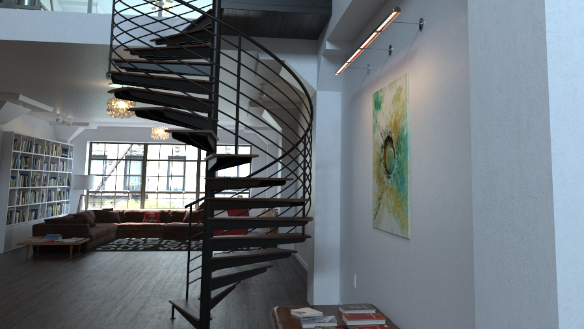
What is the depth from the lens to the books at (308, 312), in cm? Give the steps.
Edge pixels: (290, 314), (321, 311)
Real size across the line of sight: about 23.5 cm
Size in pixels = sqrt((321 - 290)^2 + (314 - 311)^2) = 31 px
Focal length: about 580 px
Distance from the camera = focal length * real size / size in pixels = 580 * 23.5 / 31 = 439.7 cm
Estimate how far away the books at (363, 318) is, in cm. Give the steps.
Edge pixels: (342, 319), (385, 318)
Real size across the line of sight: about 31.4 cm
Size in pixels = sqrt((385 - 342)^2 + (319 - 318)^2) = 43 px
Distance from the camera = focal length * real size / size in pixels = 580 * 31.4 / 43 = 423.5 cm
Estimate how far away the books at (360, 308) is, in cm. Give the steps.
Edge pixels: (338, 309), (376, 308)
Real size across the line of sight: about 29.5 cm
Size in pixels = sqrt((376 - 338)^2 + (309 - 308)^2) = 38 px
Distance from the camera = focal length * real size / size in pixels = 580 * 29.5 / 38 = 450.3 cm
